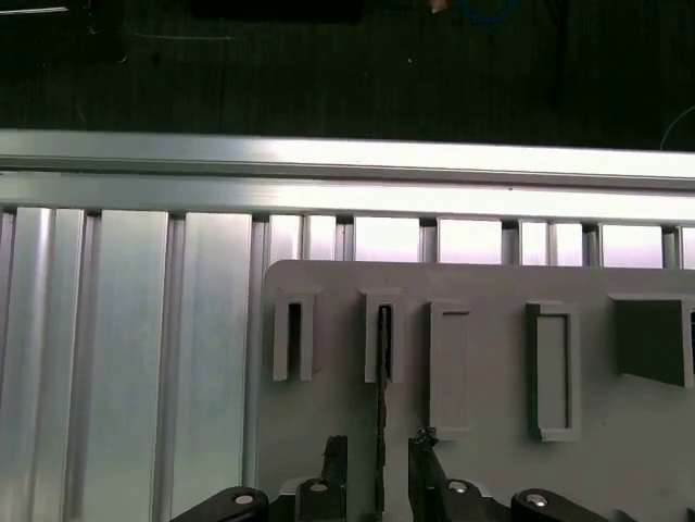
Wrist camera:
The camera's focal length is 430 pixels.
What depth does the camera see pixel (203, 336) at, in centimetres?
around 19.8 cm

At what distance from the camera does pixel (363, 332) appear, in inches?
around 7.7 in

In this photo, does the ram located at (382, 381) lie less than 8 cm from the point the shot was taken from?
no

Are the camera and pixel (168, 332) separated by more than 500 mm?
no

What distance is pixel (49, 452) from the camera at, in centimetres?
around 19.3 cm

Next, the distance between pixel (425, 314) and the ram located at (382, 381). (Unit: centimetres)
around 3.9 cm

